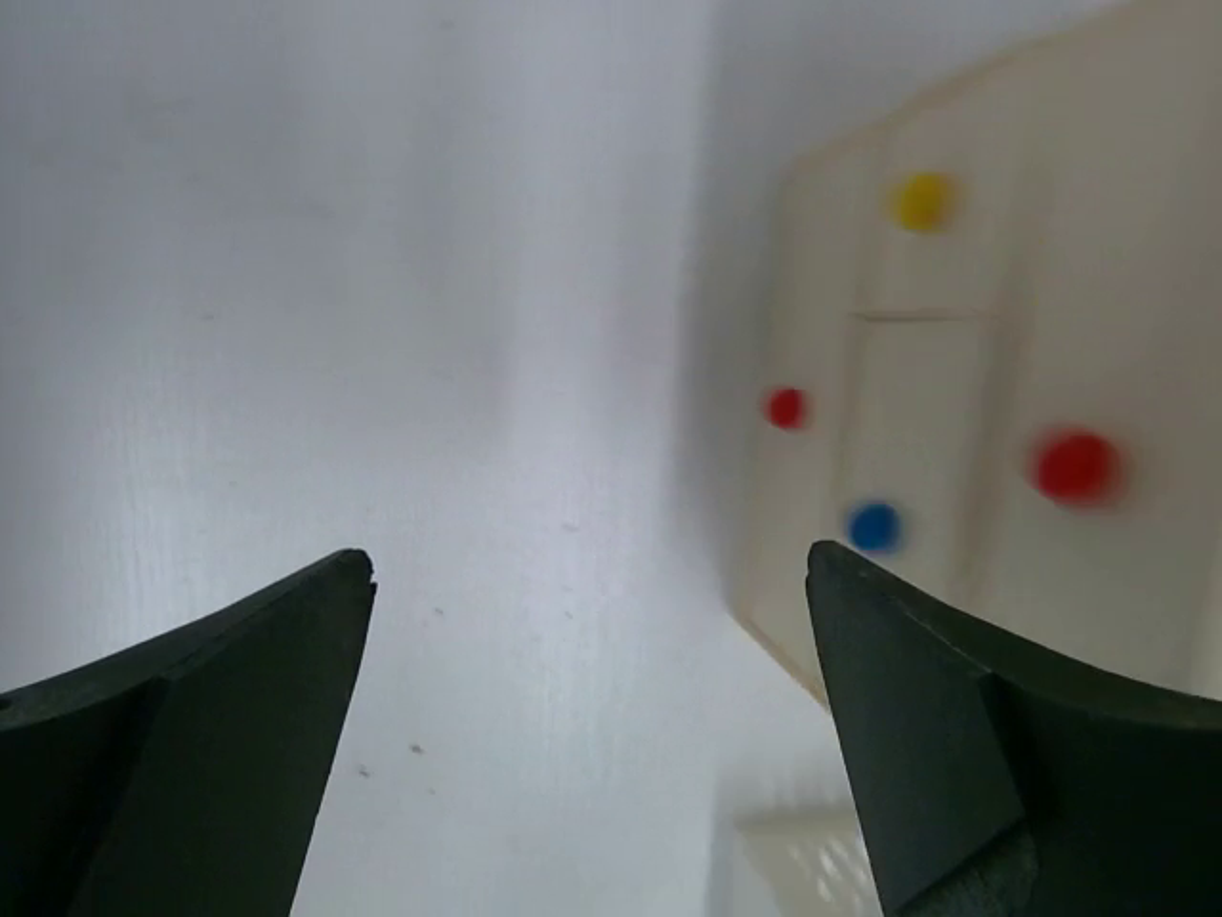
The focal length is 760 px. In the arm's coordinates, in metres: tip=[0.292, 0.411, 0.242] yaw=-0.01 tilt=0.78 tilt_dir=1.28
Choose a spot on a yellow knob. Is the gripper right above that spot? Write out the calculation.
Yellow knob: at (923, 209)
Where the gripper would land: (486, 449)
Offset right in the picture ≈ 0.130 m
Offset up in the picture ≈ 0.087 m
Picture right, in the arm's axes = (cos(yaw), sin(yaw)) = (cos(-0.01), sin(-0.01)) = (1.000, -0.010)
Picture up, in the arm's axes = (-sin(yaw), cos(yaw)) = (0.010, 1.000)
Move = offset right · picture right + offset up · picture up = 0.130 · (1.000, -0.010) + 0.087 · (0.010, 1.000) = (0.131, 0.086) m
Goal = tip + move = (0.292, 0.411) + (0.131, 0.086) = (0.423, 0.497) m
Distance to move = √(0.131² + 0.086²) = 0.157 m
Lined up (within 0.02 m)? 0.157 ≥ 0.02, so no
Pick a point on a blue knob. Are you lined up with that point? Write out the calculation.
Blue knob: at (875, 526)
Where the gripper would land: (486, 449)
Offset right in the picture ≈ 0.121 m
Offset up in the picture ≈ -0.019 m
Picture right, in the arm's axes = (cos(yaw), sin(yaw)) = (cos(-0.01), sin(-0.01)) = (1.000, -0.010)
Picture up, in the arm's axes = (-sin(yaw), cos(yaw)) = (0.010, 1.000)
Move = offset right · picture right + offset up · picture up = 0.121 · (1.000, -0.010) + (-0.019) · (0.010, 1.000) = (0.121, -0.020) m
Goal = tip + move = (0.292, 0.411) + (0.121, -0.020) = (0.413, 0.391) m
Distance to move = √(0.121² + (-0.020)²) = 0.123 m
Lined up (within 0.02 m)? 0.123 ≥ 0.02, so no
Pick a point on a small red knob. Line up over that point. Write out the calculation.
Small red knob: at (1079, 463)
Where the gripper would land: (486, 449)
Offset right in the picture ≈ 0.120 m
Offset up in the picture ≈ 0.013 m
Picture right, in the arm's axes = (cos(yaw), sin(yaw)) = (cos(-0.01), sin(-0.01)) = (1.000, -0.010)
Picture up, in the arm's axes = (-sin(yaw), cos(yaw)) = (0.010, 1.000)
Move = offset right · picture right + offset up · picture up = 0.120 · (1.000, -0.010) + 0.013 · (0.010, 1.000) = (0.120, 0.012) m
Goal = tip + move = (0.292, 0.411) + (0.120, 0.012) = (0.412, 0.423) m
Distance to move = √(0.120² + 0.012²) = 0.121 m
Lined up to begin with (within 0.02 m)? 0.121 ≥ 0.02, so no
